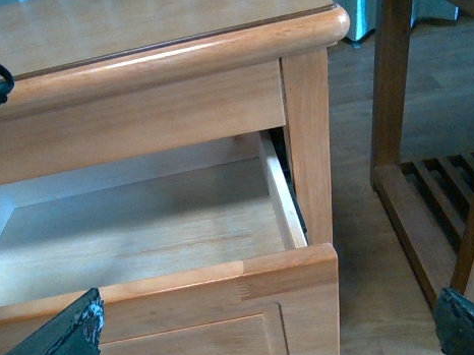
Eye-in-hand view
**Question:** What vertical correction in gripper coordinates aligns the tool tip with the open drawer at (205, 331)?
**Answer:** It's 13.8 centimeters down.

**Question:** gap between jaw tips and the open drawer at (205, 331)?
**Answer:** Something like 18.3 centimeters.

